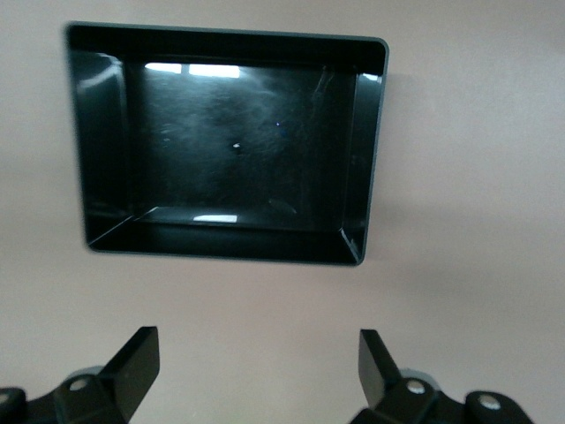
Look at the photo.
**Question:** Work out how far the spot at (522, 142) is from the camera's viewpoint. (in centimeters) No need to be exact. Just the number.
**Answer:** 45

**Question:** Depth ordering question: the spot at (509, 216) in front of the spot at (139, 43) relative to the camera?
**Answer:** no

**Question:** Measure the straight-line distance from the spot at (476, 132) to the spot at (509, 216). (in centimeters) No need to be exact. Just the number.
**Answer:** 13

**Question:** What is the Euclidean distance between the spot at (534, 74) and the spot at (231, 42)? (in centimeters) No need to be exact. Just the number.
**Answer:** 38

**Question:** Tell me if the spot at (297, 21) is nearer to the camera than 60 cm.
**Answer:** yes

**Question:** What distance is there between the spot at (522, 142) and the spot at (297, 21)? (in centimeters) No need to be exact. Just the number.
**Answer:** 33

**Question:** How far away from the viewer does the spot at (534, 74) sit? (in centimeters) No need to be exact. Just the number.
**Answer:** 43

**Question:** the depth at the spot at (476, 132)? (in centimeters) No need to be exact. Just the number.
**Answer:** 45

